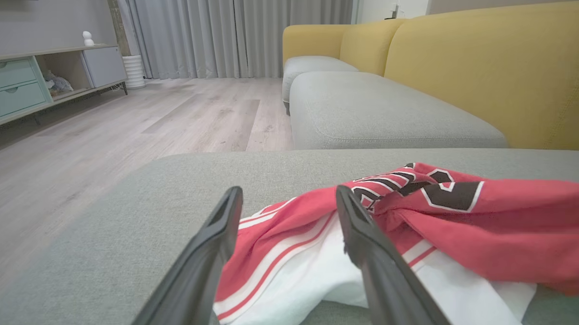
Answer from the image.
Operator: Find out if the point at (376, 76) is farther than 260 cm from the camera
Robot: No.
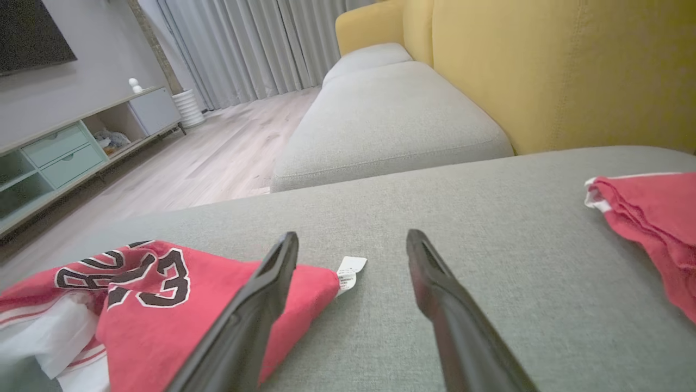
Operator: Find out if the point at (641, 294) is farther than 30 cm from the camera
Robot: No.
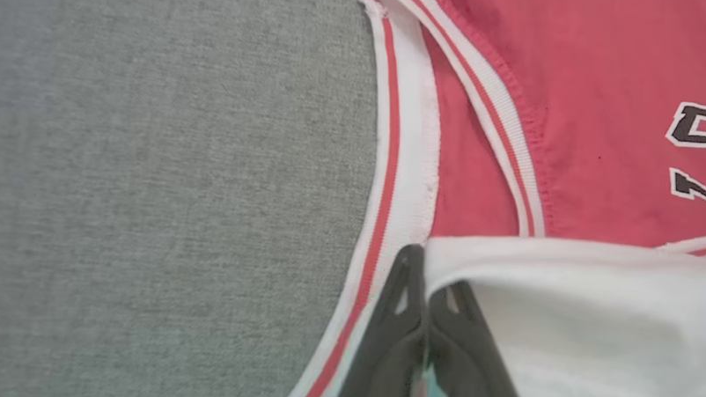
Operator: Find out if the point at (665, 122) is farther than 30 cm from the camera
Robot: No.
